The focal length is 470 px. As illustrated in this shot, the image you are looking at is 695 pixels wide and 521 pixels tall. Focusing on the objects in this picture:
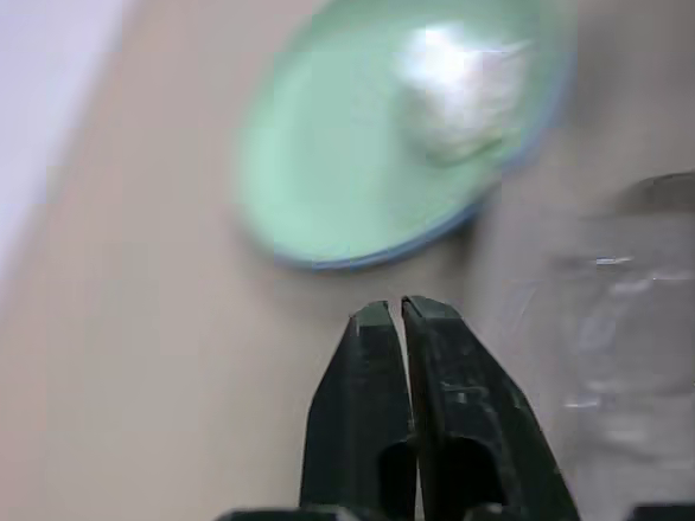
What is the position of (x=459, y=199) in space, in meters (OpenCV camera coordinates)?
(0.050, -0.027, 0.209)

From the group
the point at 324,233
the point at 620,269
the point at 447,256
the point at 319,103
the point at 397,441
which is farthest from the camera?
the point at 319,103

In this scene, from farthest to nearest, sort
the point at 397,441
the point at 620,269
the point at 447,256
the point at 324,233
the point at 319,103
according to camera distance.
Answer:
the point at 319,103
the point at 324,233
the point at 447,256
the point at 620,269
the point at 397,441

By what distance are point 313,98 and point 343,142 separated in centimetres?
5.1

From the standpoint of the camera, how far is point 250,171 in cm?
29.1

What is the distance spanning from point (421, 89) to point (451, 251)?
0.276 feet

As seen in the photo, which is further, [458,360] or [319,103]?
[319,103]

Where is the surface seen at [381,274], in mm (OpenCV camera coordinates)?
(16, 7, 223)

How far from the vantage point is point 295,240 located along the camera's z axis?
0.837 feet

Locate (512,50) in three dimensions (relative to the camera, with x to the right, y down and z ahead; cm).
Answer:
(7.9, -10.1, 22.2)

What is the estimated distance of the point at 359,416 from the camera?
2.52 inches

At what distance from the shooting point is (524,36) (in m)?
0.22

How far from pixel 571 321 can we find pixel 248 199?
19.1 cm

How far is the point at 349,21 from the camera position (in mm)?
310

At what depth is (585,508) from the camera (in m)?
0.15

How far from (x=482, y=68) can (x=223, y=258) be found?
18.2cm

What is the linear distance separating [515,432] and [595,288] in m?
0.13

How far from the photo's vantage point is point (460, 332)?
0.08m

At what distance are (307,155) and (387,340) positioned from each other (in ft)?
0.72

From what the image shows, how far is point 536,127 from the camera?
0.20 metres

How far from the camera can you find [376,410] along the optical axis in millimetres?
65

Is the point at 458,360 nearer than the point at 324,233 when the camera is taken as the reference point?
Yes

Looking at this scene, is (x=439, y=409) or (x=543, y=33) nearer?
(x=439, y=409)
